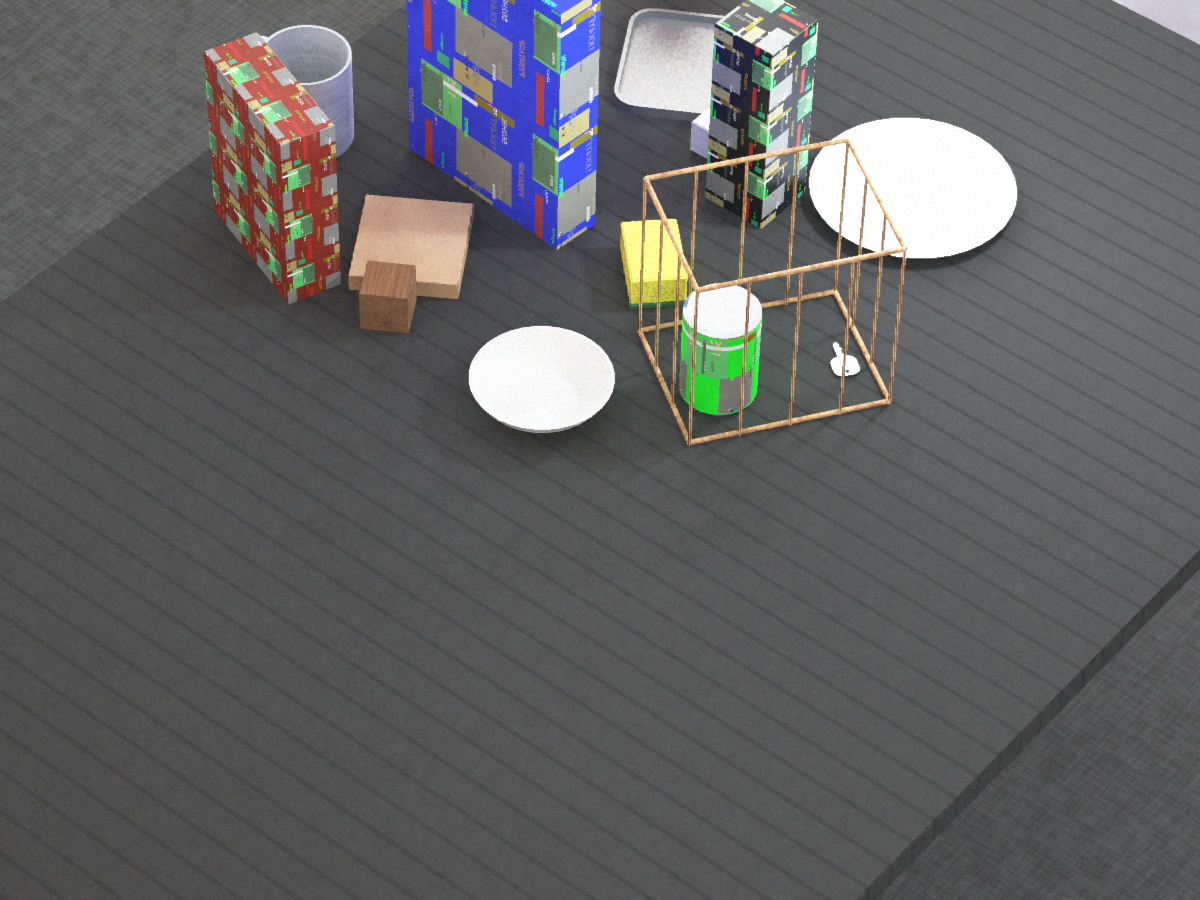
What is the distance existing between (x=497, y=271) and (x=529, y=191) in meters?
0.085

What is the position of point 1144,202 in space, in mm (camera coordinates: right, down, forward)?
(546, -248, 3996)

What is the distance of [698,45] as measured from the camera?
414.5 centimetres

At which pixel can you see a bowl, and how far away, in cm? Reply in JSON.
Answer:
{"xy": [541, 378], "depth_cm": 380.1}

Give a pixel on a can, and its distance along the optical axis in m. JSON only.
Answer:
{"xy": [720, 350], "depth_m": 3.709}

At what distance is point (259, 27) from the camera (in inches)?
211.37

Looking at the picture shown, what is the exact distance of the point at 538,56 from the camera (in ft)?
12.388

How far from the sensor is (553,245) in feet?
12.894

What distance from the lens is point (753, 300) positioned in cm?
372.8

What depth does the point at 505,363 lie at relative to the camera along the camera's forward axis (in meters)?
3.801

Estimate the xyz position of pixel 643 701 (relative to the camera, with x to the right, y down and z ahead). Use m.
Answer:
(0.038, 0.223, 3.530)

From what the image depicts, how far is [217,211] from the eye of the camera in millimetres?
3954

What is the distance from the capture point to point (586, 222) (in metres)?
3.943

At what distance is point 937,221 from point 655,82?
0.346 meters

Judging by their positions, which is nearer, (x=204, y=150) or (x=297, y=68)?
(x=297, y=68)

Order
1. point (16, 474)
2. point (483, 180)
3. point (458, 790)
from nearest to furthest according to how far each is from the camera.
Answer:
1. point (458, 790)
2. point (16, 474)
3. point (483, 180)

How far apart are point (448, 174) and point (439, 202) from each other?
0.213 ft

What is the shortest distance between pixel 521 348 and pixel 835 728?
53.3 cm

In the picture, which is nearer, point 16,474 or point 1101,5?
point 16,474
